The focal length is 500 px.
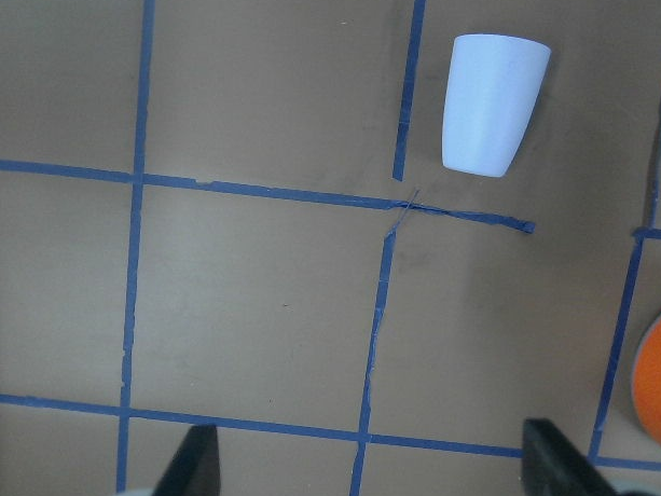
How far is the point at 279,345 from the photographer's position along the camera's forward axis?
0.49m

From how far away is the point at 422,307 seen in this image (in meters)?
0.49

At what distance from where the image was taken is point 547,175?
47.0 cm

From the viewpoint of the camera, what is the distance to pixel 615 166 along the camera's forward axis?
46.8 centimetres

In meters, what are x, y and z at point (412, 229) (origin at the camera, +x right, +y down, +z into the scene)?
(0.078, -0.018, 0.478)

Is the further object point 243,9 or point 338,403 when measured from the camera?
point 338,403

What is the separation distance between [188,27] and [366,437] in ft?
1.41

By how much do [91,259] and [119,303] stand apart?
0.05 metres

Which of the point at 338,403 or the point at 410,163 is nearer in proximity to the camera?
the point at 410,163

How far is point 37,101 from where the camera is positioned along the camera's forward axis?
1.518 ft

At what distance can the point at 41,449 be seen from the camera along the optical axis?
1.682 feet

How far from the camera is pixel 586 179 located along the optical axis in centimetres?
47.0

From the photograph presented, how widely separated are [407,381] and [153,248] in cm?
28.1

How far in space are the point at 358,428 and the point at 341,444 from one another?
25mm

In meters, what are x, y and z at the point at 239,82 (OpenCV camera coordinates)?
(-0.083, -0.151, 0.459)

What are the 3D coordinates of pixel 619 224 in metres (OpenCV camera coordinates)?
(0.274, -0.022, 0.475)

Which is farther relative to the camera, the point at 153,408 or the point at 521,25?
the point at 153,408

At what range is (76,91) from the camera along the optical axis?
0.46m

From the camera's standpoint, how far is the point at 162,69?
0.46m

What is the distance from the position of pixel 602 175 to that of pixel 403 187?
18.6 cm

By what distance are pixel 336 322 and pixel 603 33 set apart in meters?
0.36
